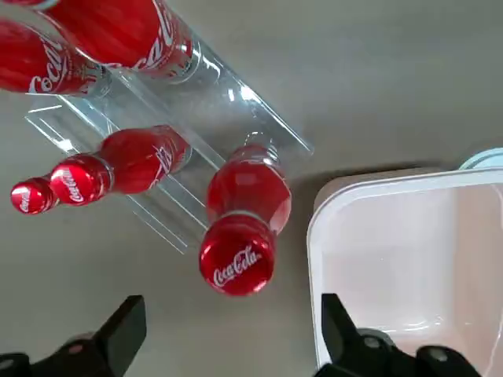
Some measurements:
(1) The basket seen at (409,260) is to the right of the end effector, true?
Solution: Yes.
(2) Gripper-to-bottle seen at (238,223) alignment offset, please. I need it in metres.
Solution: 0.003 meters to the right and 0.046 meters up.
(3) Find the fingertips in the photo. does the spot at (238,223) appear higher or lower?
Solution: Higher.
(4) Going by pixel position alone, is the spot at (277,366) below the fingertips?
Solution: Yes.
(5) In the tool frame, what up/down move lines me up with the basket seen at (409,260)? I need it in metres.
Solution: 0.085 meters down.
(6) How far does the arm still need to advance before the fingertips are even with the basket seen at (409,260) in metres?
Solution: 0.291 meters.
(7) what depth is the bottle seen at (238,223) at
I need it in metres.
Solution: 0.115 meters.
